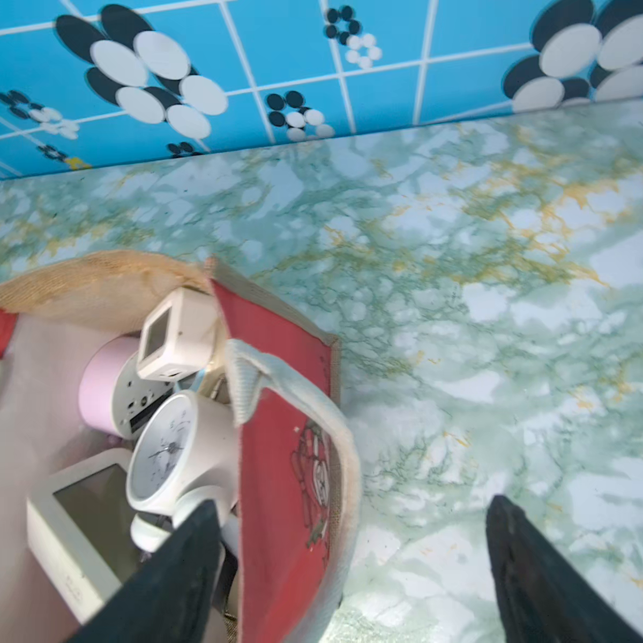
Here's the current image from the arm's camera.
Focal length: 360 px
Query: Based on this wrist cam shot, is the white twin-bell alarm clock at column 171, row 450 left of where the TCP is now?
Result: Yes
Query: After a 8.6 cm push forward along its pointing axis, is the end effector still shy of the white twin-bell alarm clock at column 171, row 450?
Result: Yes
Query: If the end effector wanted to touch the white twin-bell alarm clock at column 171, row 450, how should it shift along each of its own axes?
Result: 11.2 cm left, then 9.5 cm down, then 11.5 cm forward
